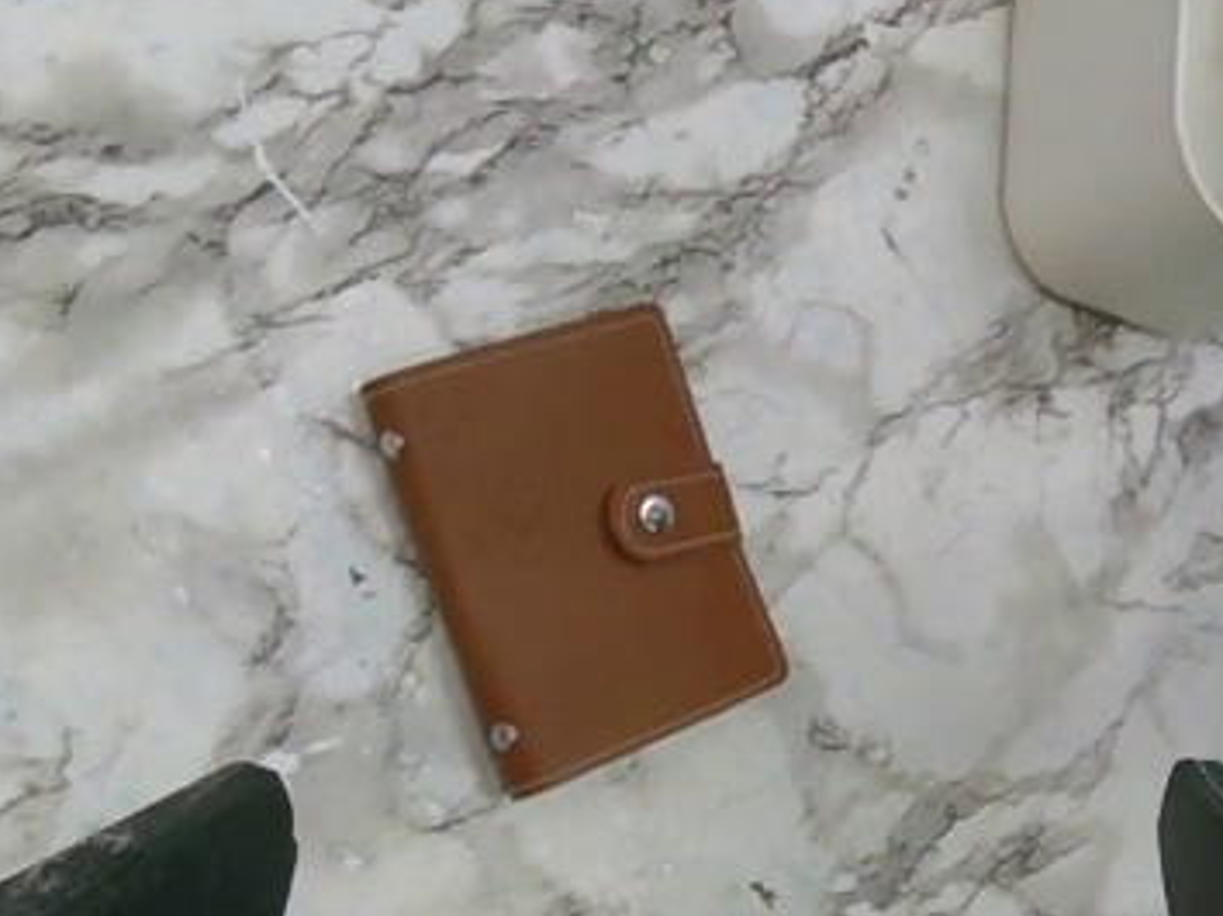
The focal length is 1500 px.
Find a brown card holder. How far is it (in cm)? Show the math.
Position in the image: (561, 485)
Edge pixels: (508, 342), (652, 738)
Apparent size = √((652 - 508)² + (738 - 342)²) = 421 px
Actual size ≈ 10.2 cm
Distance from the camera = focal length · actual size / apparent size = 1500 · 10.2 / 421 = 36.3 cm
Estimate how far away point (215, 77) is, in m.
0.343
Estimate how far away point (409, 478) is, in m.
0.347
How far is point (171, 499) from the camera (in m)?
0.328
